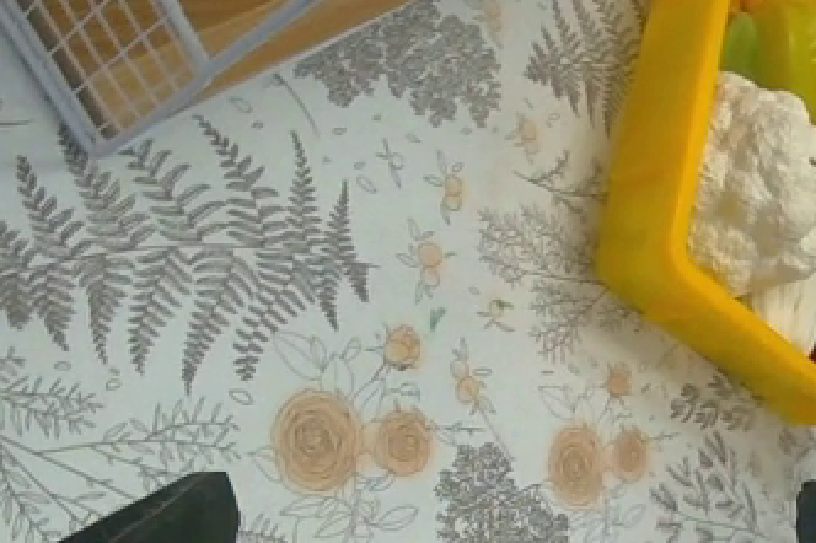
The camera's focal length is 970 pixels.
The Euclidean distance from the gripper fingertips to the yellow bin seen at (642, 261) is 32.0cm.
